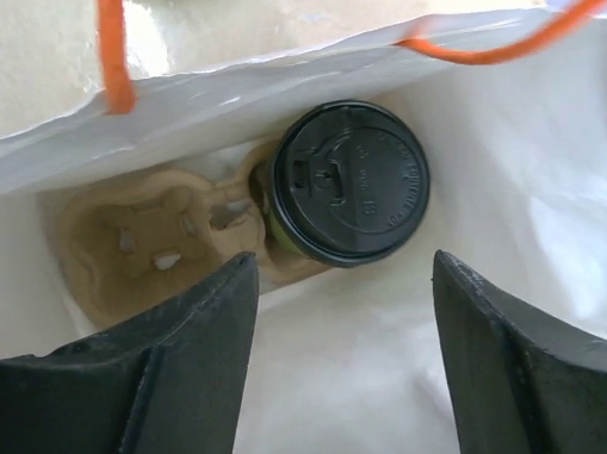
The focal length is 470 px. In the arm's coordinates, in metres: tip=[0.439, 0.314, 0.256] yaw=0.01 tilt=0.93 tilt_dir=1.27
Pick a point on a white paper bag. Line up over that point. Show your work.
White paper bag: at (543, 200)
Where the gripper would land: (250, 230)
Error right in the image ≈ 0.084 m
Error up in the image ≈ 0.019 m
Image right, in the arm's axes = (cos(yaw), sin(yaw)) = (cos(0.01), sin(0.01)) = (1.000, 0.010)
Image up, in the arm's axes = (-sin(yaw), cos(yaw)) = (-0.010, 1.000)
Move = error right × image right + error up × image up = 0.084 × (1.000, 0.010) + 0.019 × (-0.010, 1.000) = (0.084, 0.020) m
Goal = tip + move = (0.439, 0.314) + (0.084, 0.020) = (0.523, 0.334) m
Distance to move = √(0.084² + 0.020²) = 0.086 m
Lined up before the move (within 0.02 m)? 0.086 ≥ 0.02, so no
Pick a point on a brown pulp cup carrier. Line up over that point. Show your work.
Brown pulp cup carrier: at (142, 238)
Where the gripper would land: (250, 230)
Error right in the image ≈ -0.067 m
Error up in the image ≈ -0.005 m
Image right, in the arm's axes = (cos(yaw), sin(yaw)) = (cos(0.01), sin(0.01)) = (1.000, 0.010)
Image up, in the arm's axes = (-sin(yaw), cos(yaw)) = (-0.010, 1.000)
Move = error right × image right + error up × image up = -0.067 × (1.000, 0.010) + (-0.005) × (-0.010, 1.000) = (-0.067, -0.006) m
Goal = tip + move = (0.439, 0.314) + (-0.067, -0.006) = (0.372, 0.308) m
Distance to move = √((-0.067)² + (-0.006)²) = 0.067 m
Lined up before the move (within 0.02 m)? 0.067 ≥ 0.02, so no
